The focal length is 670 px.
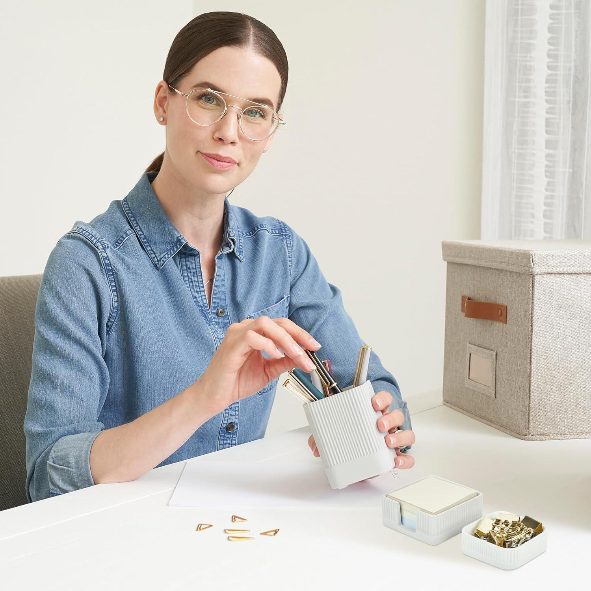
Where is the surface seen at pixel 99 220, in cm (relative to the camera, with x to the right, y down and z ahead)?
(-28, -11, 95)

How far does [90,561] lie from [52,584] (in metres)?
0.04

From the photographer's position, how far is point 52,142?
1.98 metres

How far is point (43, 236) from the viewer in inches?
78.3

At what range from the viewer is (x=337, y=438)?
0.67m

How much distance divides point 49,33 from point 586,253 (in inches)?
66.6

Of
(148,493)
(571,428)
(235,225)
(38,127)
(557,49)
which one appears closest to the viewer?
(148,493)

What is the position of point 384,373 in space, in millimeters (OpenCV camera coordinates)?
(127, 112, 965)

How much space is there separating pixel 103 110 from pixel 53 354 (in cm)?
149

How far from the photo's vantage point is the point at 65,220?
2.04 m

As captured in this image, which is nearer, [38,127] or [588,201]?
[588,201]

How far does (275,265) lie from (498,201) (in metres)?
0.87

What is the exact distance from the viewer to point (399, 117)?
1.94 meters

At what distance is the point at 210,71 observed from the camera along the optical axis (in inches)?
36.1

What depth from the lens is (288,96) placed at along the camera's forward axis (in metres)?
2.16

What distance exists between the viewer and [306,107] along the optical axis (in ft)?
6.99

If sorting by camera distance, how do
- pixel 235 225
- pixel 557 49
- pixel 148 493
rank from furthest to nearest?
1. pixel 557 49
2. pixel 235 225
3. pixel 148 493

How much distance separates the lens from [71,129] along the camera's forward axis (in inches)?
79.9

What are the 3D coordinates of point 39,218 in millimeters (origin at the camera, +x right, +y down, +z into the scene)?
(-751, -225, 1974)

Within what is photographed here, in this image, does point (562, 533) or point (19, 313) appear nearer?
point (562, 533)

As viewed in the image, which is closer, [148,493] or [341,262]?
[148,493]

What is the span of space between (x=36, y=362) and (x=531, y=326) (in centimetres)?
61

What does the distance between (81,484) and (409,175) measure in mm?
1448
